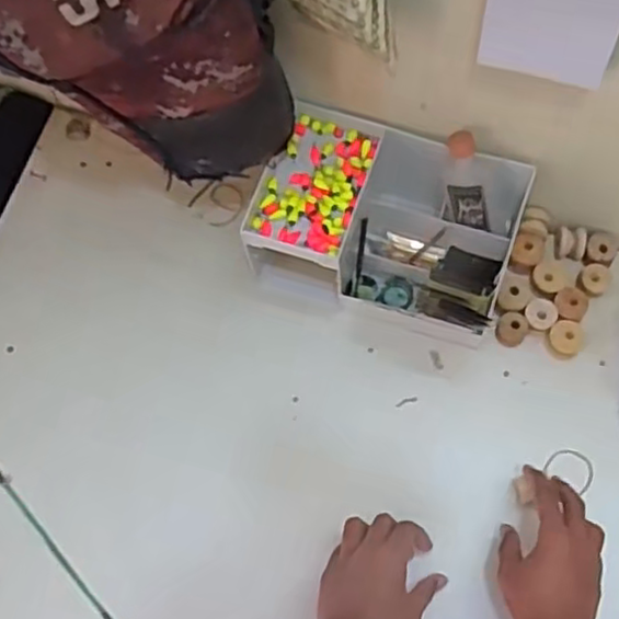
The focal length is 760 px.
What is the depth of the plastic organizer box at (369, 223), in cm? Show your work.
Edges: (257, 183), (510, 257)
True span ≈ 24.7 cm
Span in the image = √((510 - 257)² + (257 - 183)²) = 264 px
Depth = focal length · true span / span in the image = 760 · 24.7 / 264 = 71.1 cm
